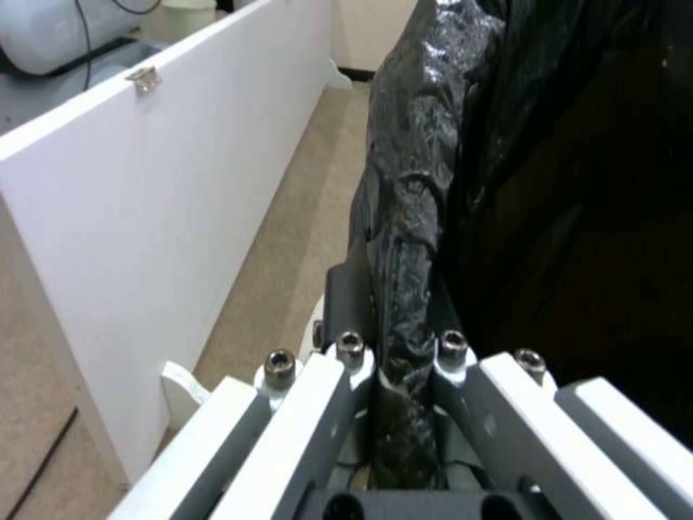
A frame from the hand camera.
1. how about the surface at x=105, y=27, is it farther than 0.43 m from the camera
yes
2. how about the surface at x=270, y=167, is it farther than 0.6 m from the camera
yes
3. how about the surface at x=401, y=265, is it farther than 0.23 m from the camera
no
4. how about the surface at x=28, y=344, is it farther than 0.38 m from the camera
yes
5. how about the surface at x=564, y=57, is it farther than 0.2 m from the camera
no
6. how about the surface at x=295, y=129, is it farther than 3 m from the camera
no
